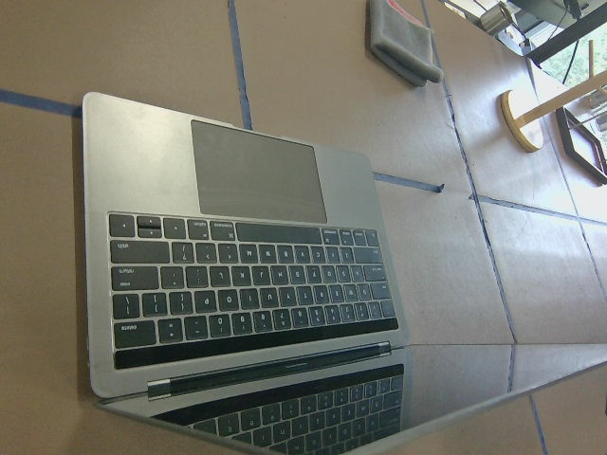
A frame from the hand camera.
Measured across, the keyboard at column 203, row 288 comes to 10 cm.
